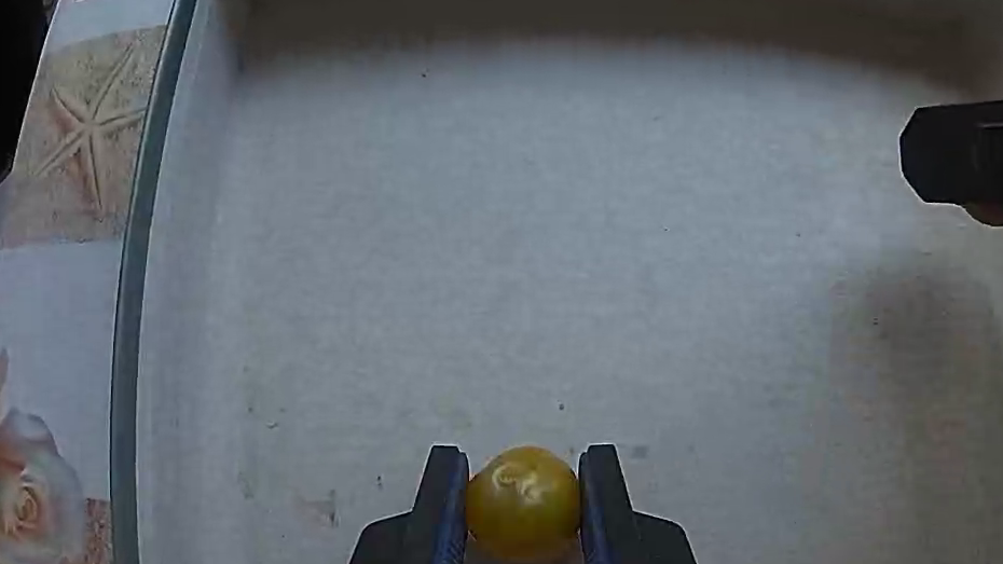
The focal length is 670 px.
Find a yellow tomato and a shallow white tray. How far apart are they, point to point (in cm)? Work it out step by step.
Yellow tomato: pixel (520, 504), depth ~ 11.2 cm
Shallow white tray: pixel (562, 174), depth ~ 14.6 cm
Gap across the image ~ 6.4 cm
Depth gap = 14.6 - 11.2 = 3.4 cm
Total distance = sqrt(gap across the image**2 + depth gap**2) = sqrt(6.4**2 + 3.4**2) = 7.2 cm
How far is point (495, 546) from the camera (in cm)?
11.4
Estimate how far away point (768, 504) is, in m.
0.132
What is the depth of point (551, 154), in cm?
14.7
